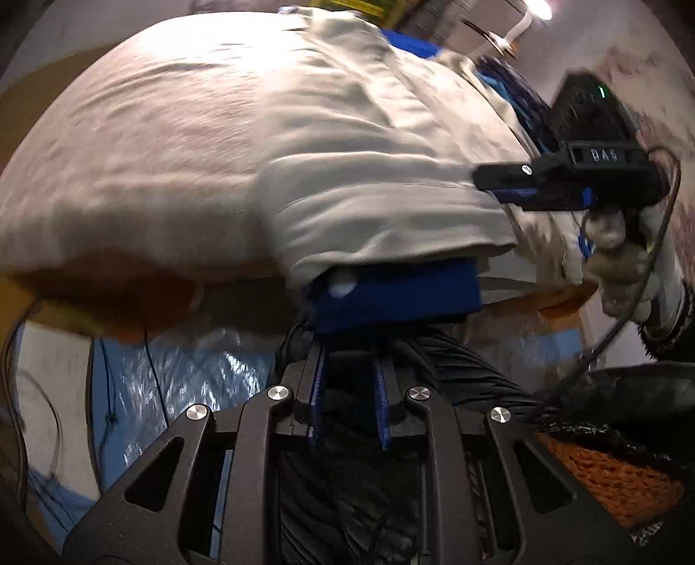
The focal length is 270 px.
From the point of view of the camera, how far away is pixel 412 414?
0.075 m

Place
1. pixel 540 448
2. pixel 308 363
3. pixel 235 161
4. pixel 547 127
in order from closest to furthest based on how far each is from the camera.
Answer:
pixel 540 448, pixel 308 363, pixel 235 161, pixel 547 127

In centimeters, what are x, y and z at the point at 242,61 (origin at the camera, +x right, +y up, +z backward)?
(-11.4, 23.1, -19.9)

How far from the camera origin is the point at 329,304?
108 millimetres

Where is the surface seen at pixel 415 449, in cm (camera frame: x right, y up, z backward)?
(2.0, -5.3, -6.6)

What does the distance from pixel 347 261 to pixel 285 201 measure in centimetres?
4.1

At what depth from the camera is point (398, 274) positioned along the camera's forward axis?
11.0 cm

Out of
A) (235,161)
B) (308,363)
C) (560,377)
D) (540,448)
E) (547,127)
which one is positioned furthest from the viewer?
(560,377)

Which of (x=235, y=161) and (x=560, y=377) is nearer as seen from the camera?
(x=235, y=161)

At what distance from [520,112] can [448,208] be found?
59.2 centimetres

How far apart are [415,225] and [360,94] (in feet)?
0.431

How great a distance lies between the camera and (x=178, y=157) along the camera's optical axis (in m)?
0.127

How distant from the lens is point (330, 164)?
11.3 cm

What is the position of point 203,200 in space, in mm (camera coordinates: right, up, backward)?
(-78, 41, -124)

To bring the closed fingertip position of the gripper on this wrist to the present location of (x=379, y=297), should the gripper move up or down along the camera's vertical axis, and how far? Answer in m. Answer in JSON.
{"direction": "up", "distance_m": 0.026}

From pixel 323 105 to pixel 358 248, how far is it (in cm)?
11.2

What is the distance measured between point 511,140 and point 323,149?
0.343 m

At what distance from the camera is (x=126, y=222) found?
0.359 ft

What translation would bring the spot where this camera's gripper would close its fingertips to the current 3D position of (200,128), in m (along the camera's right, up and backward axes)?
(-0.101, 0.135, -0.010)

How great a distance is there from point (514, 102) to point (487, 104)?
0.628 ft

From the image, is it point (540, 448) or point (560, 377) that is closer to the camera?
point (540, 448)

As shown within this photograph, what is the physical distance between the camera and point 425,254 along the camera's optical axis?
106 millimetres

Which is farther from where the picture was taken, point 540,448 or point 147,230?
point 147,230

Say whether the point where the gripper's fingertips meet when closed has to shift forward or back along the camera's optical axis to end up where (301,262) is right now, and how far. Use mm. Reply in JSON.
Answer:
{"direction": "back", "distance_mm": 23}

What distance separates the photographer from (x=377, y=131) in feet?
0.456

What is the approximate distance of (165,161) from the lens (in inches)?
4.87

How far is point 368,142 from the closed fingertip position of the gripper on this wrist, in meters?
0.110
